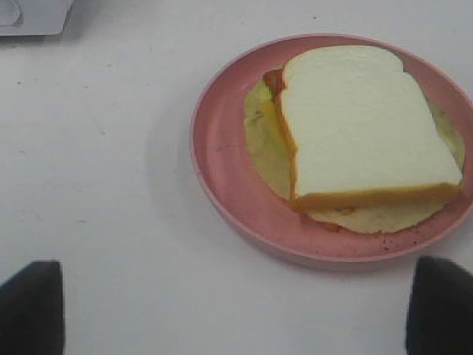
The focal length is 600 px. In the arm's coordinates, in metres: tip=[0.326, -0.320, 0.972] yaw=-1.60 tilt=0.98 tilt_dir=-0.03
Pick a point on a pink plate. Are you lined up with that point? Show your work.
Pink plate: pixel (208, 152)
Spot straight below the gripper: below the image
Gap right in the image ≈ -0.015 m
Gap up in the image ≈ 0.208 m
Image right, in the arm's axes = (cos(yaw), sin(yaw)) = (cos(-1.60), sin(-1.60)) = (-0.029, -1.000)
Image up, in the arm's axes = (-sin(yaw), cos(yaw)) = (1.000, -0.029)
Move = gap right * image right + gap up * image up = -0.015 * (-0.029, -1.000) + 0.208 * (1.000, -0.029) = (0.208, 0.009) m
Goal = tip + move = (0.326, -0.320) + (0.208, 0.009) = (0.534, -0.311) m
Distance to move = sqrt(0.208^2 + 0.009^2) = 0.208 m
Lined up (within 0.02 m)? 0.208 >= 0.02, so no
